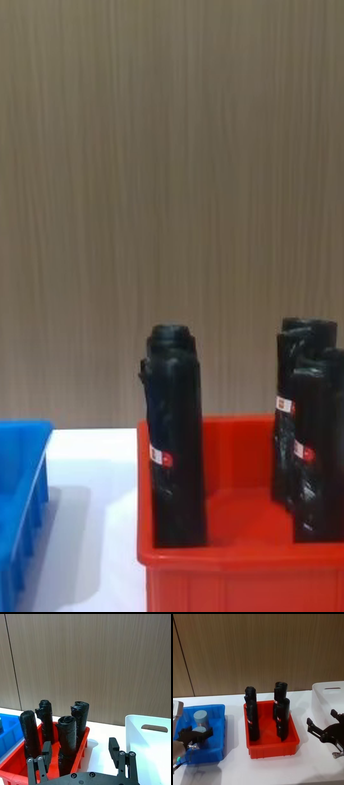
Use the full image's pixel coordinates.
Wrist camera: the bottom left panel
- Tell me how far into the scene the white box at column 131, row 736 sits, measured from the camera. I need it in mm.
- Approximately 492mm.
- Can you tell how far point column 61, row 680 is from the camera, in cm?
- Maybe 62.2cm.
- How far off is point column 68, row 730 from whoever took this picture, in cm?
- Point column 68, row 730 sits about 32.8cm away.
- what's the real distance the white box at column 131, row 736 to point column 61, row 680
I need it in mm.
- Approximately 366mm.
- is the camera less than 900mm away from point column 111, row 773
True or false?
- True
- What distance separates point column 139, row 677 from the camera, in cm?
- About 53.4cm from the camera.
